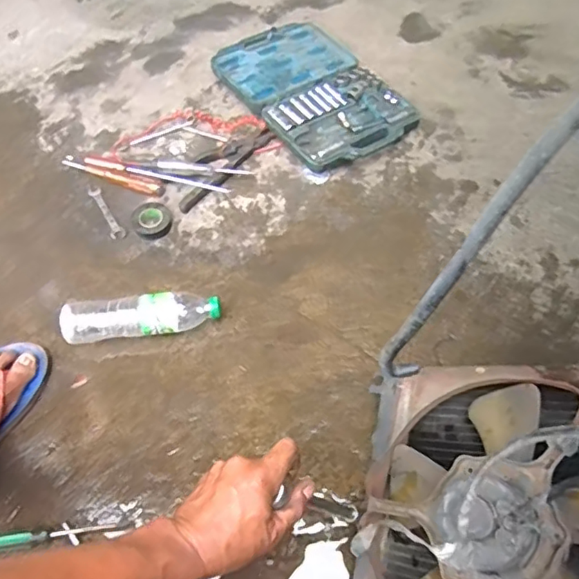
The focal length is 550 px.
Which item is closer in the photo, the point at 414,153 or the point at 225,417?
the point at 225,417

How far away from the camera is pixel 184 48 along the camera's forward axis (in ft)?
3.687

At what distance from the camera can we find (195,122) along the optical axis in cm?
101.9

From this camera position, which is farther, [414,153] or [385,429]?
[414,153]

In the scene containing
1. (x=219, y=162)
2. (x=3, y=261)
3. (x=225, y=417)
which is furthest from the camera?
(x=219, y=162)

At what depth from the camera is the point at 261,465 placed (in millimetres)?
478

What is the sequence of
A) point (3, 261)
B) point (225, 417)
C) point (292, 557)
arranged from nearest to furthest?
point (292, 557)
point (225, 417)
point (3, 261)

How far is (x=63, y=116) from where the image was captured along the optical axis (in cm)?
104.2

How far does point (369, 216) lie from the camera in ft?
2.981

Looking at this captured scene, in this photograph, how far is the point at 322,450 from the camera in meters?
0.721

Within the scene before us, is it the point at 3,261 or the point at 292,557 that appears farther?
the point at 3,261

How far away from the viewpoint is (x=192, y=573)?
1.380 feet

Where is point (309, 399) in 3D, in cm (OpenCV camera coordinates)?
(2.8, 14.8, 74.8)

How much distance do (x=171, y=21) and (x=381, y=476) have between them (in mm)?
1018

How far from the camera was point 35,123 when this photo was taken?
103.2 cm

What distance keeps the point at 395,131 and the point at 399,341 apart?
615 millimetres

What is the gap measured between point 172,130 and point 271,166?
201 millimetres

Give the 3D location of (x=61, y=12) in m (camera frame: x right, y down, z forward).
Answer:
(-0.499, -0.606, 1.210)

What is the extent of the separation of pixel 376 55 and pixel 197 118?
1.241ft

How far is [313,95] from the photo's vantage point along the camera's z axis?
1000 millimetres

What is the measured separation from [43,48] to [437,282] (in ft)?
3.579

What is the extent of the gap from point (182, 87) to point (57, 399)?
24.88 inches

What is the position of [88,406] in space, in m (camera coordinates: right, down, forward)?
(-0.274, 0.160, 0.755)
